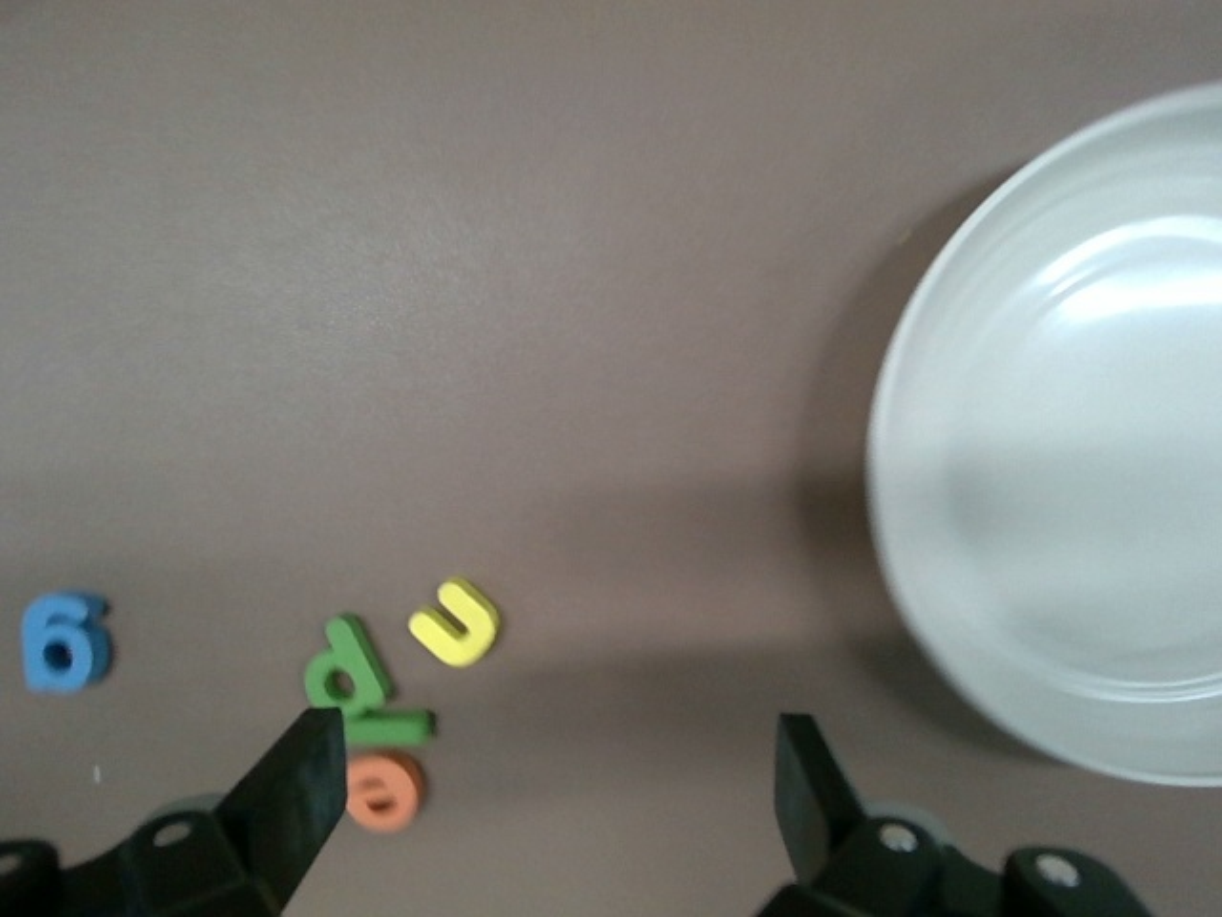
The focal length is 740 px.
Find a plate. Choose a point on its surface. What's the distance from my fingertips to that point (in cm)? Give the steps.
Where the fingertips would meet: at (567, 730), depth ≈ 16.4 cm
Plate: at (1045, 419), depth ≈ 22.9 cm
Forward = object depth − fingertip depth = 22.9 − 16.4 = 6.5 cm
Right of the fingertips ≈ 14.5 cm
Down from the fingertips ≈ -7.3 cm
Straight-line distance = √(forward² + right² + down²) = √(6.5² + 14.5² + (-7.3)²) = 17.5 cm
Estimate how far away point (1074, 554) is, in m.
0.23
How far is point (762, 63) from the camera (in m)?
0.23
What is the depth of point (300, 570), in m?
0.25
